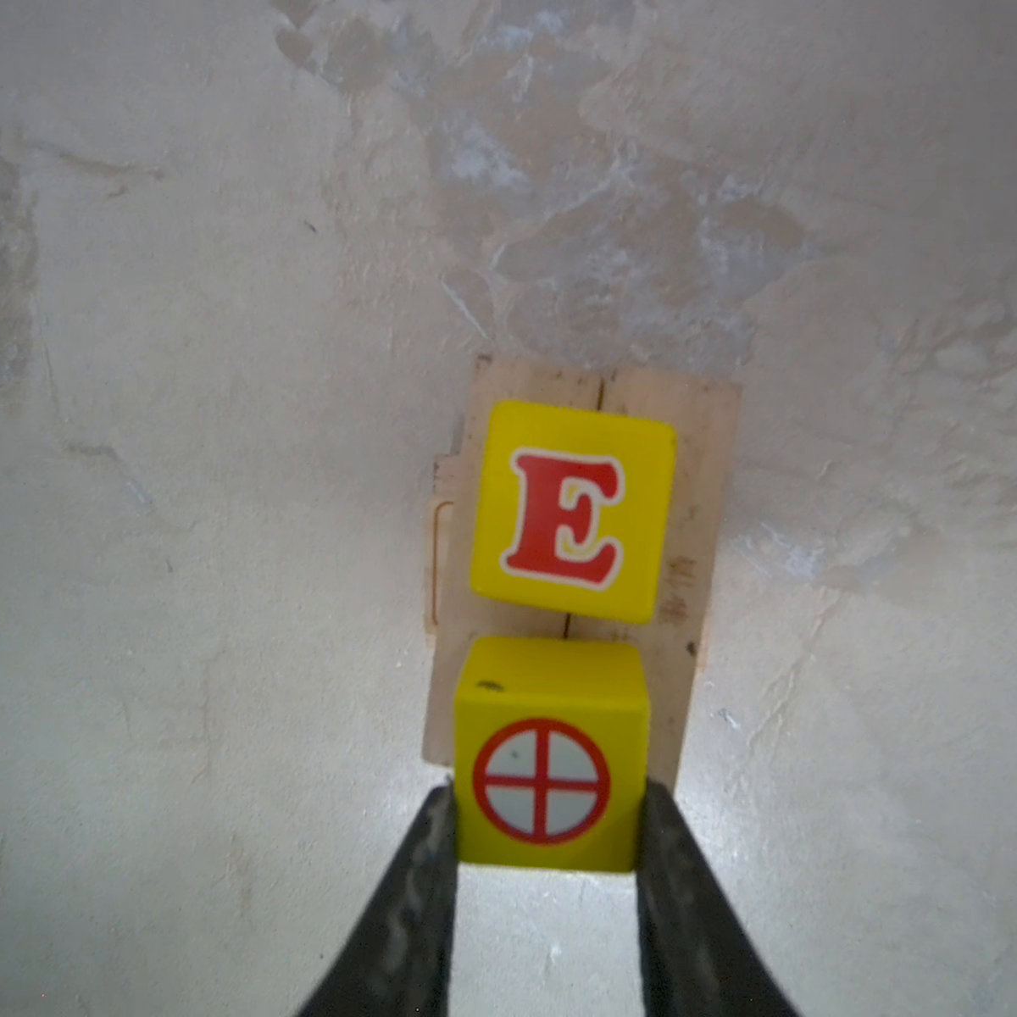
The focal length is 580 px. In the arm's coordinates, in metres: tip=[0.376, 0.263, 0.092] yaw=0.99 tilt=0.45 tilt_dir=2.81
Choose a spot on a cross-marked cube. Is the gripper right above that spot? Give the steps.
Cross-marked cube: pixel (548, 749)
Going straight down, the gripper lands at: (540, 827)
Error right in the image ~ 0.003 m
Error up in the image ~ 0.016 m
Image right, in the arm's axes = (cos(yaw), sin(yaw)) = (cos(0.99), sin(0.99)) = (0.549, 0.836)
Image up, in the arm's axes = (-sin(yaw), cos(yaw)) = (-0.836, 0.549)
Move = error right * image right + error up * image up = 0.003 * (0.549, 0.836) + 0.016 * (-0.836, 0.549) = (-0.012, 0.011) m
New position = tip + move = (0.376, 0.263) + (-0.012, 0.011) = (0.364, 0.274) m
Distance to move = sqrt((-0.012)**2 + 0.011**2) = 0.016 m
Lined up (within 0.02 m)? 0.016 < 0.02, so yes
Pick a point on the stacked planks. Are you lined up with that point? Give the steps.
Stacked planks: pixel (707, 441)
Going straight down, the gripper lands at: (540, 827)
Error right in the image ~ 0.028 m
Error up in the image ~ 0.061 m
Image right, in the arm's axes = (cos(yaw), sin(yaw)) = (cos(0.99), sin(0.99)) = (0.549, 0.836)
Image up, in the arm's axes = (-sin(yaw), cos(yaw)) = (-0.836, 0.549)
Move = error right * image right + error up * image up = 0.028 * (0.549, 0.836) + 0.061 * (-0.836, 0.549) = (-0.036, 0.057) m
New position = tip + move = (0.376, 0.263) + (-0.036, 0.057) = (0.340, 0.320) m
Distance to move = sqrt((-0.036)**2 + 0.057**2) = 0.067 m
Lined up (within 0.02 m)? 0.067 >= 0.02, so no
